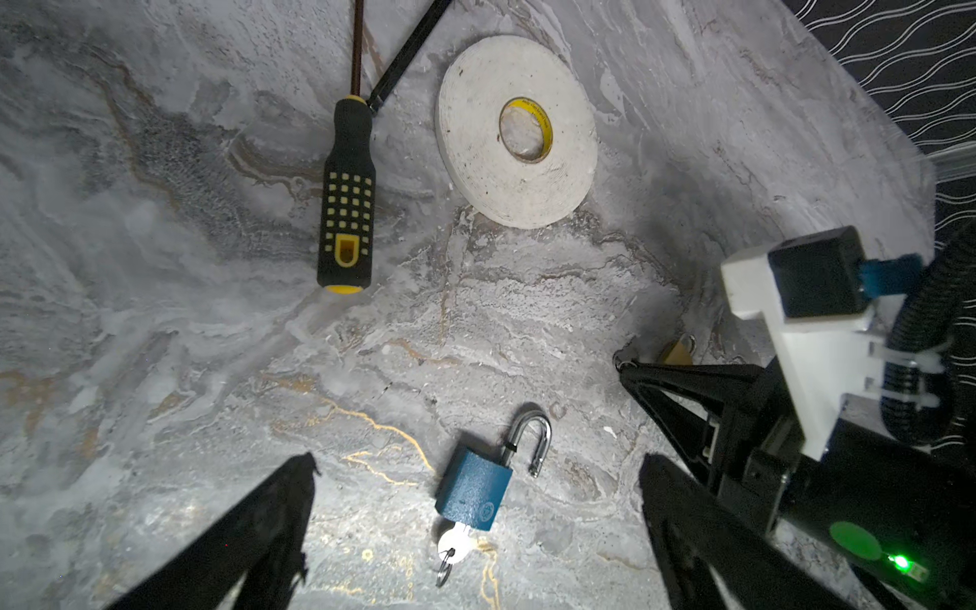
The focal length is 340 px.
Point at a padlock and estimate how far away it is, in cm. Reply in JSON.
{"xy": [476, 477], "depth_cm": 19.4}
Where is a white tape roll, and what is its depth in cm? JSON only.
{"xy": [523, 193], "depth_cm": 22.2}
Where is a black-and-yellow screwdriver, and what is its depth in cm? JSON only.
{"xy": [347, 244], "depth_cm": 16.1}
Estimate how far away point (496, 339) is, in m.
0.220
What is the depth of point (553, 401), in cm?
23.4
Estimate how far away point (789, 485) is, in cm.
16.6
